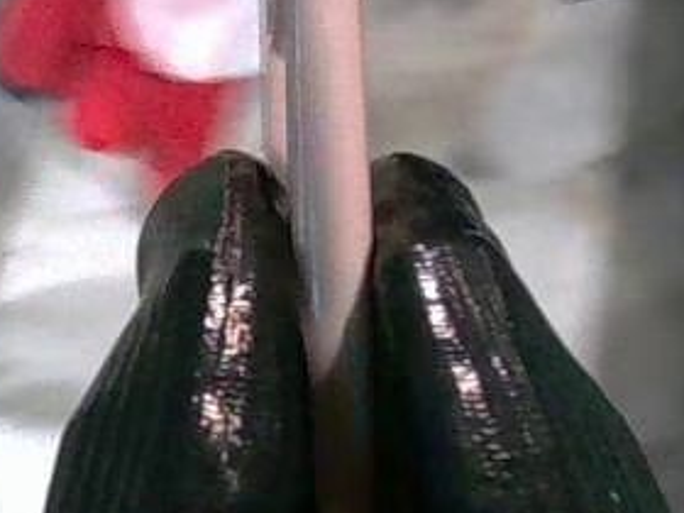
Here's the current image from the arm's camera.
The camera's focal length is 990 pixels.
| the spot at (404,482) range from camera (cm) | 6.8 |
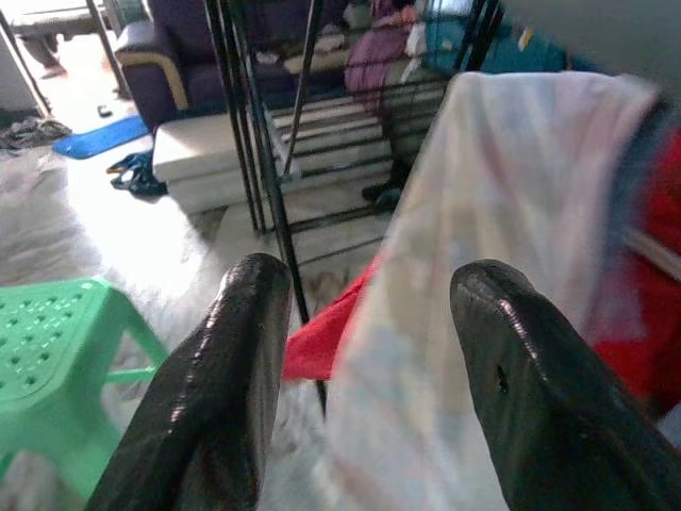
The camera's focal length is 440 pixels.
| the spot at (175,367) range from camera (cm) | 6.3 |
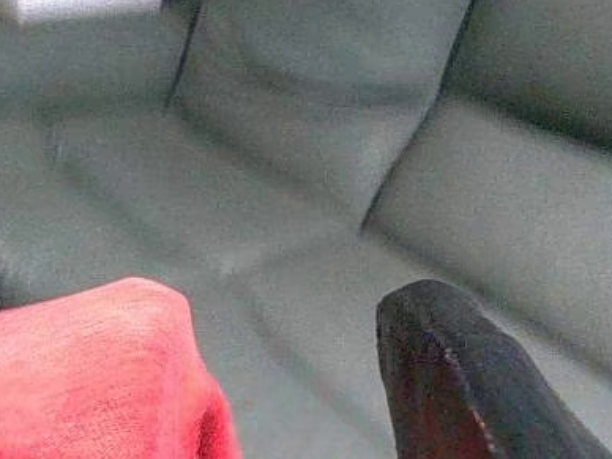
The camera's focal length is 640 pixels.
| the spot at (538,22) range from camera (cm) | 87.5 |
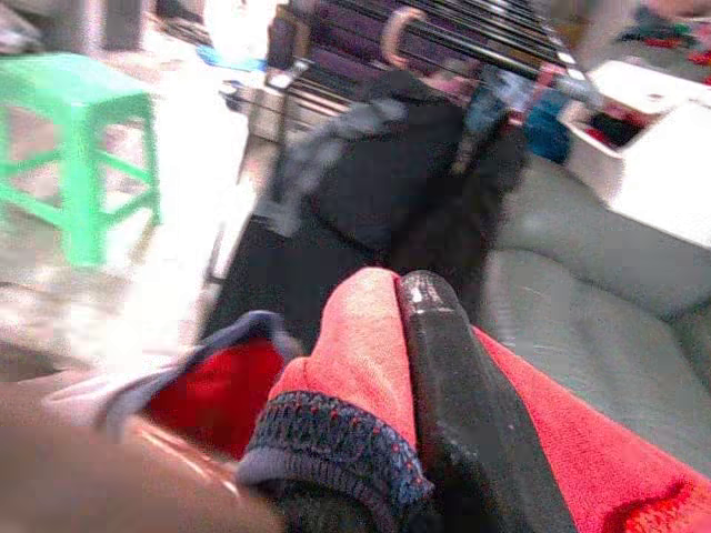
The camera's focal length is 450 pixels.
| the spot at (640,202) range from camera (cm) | 93.3 |
